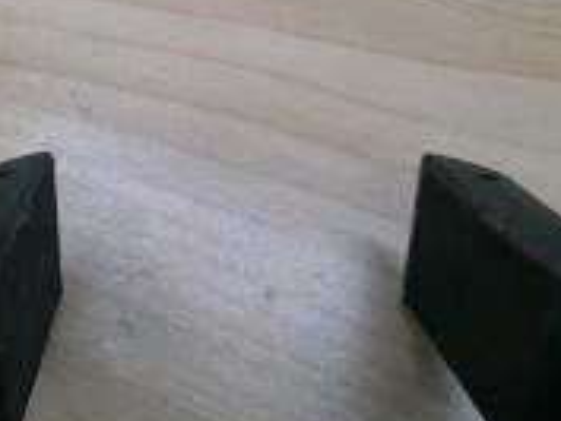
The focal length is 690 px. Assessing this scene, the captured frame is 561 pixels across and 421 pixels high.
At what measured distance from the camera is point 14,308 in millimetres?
73

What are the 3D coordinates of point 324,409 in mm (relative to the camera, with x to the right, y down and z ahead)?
(6, 31, 109)

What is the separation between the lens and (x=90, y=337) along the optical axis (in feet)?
0.356

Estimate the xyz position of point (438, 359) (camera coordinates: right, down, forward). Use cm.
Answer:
(2.4, 2.3, 11.5)

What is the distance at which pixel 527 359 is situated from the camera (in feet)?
0.245

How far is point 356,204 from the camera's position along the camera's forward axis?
125mm

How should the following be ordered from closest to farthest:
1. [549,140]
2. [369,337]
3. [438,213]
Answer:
1. [438,213]
2. [369,337]
3. [549,140]

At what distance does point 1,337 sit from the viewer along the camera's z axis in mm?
68

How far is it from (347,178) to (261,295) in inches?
1.08

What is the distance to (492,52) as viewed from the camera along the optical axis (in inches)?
5.67

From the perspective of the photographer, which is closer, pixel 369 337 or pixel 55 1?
pixel 369 337

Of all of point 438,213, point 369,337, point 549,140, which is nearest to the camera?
point 438,213

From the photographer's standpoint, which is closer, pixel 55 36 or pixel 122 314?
pixel 122 314

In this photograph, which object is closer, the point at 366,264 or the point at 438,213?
the point at 438,213

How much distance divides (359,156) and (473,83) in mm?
29

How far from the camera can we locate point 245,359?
11.1cm

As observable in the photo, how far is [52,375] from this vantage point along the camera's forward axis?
10.5cm

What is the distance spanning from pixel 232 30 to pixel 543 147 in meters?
0.063

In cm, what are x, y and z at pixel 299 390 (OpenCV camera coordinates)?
(0.3, 2.8, 11.0)

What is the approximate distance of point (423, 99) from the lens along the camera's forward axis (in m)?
0.137

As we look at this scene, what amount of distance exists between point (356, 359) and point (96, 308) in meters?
0.042

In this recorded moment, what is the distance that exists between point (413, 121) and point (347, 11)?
0.029 metres
